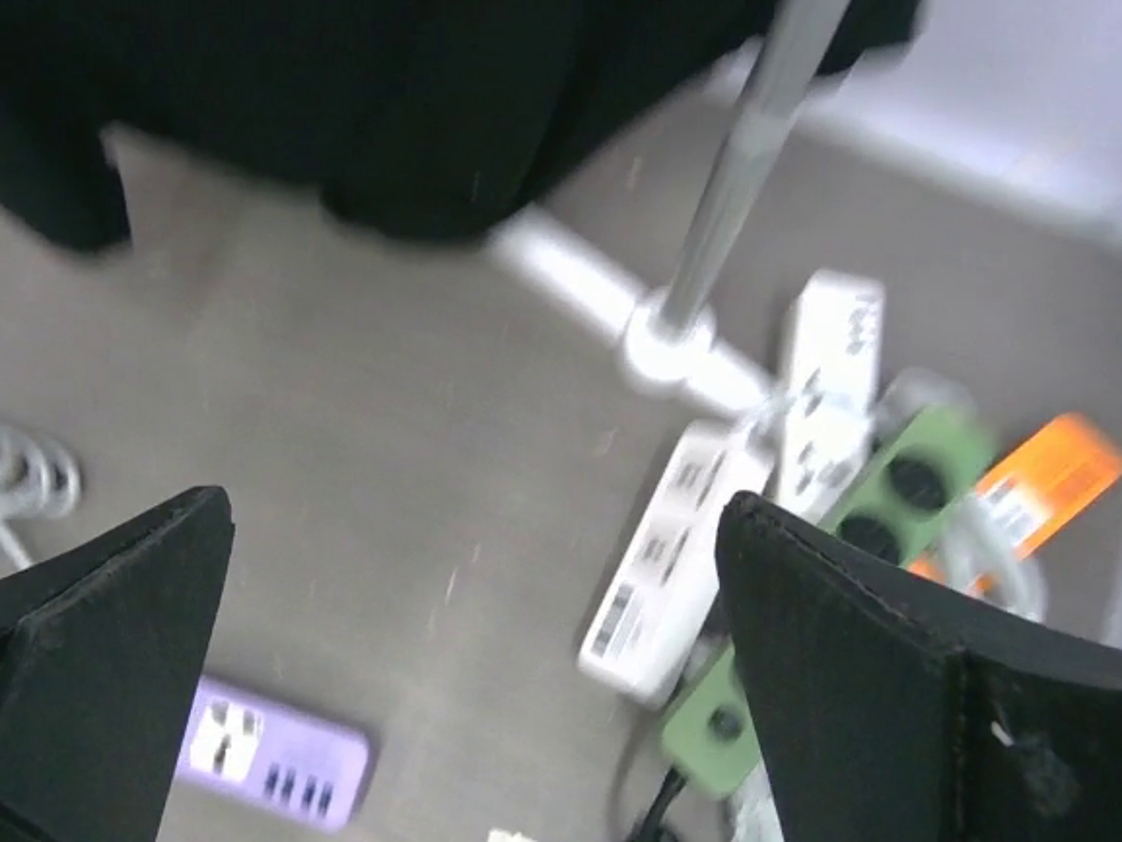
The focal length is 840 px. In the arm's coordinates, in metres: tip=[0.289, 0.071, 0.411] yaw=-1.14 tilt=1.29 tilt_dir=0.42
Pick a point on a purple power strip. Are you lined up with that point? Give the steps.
Purple power strip: pixel (267, 755)
Spot straight below the gripper: (459, 695)
Gap right in the picture ≈ -0.106 m
Gap up in the picture ≈ -0.034 m
Picture right, in the arm's axes = (cos(yaw), sin(yaw)) = (cos(-1.14), sin(-1.14)) = (0.418, -0.909)
Picture up, in the arm's axes = (-sin(yaw), cos(yaw)) = (0.909, 0.418)
Move = gap right × picture right + gap up × picture up = -0.106 × (0.418, -0.909) + (-0.034) × (0.909, 0.418) = (-0.075, 0.082) m
Goal = tip + move = (0.289, 0.071) + (-0.075, 0.082) = (0.214, 0.153) m
Distance to move = √((-0.075)² + 0.082²) = 0.111 m
Lined up (within 0.02 m)? 0.111 ≥ 0.02, so no
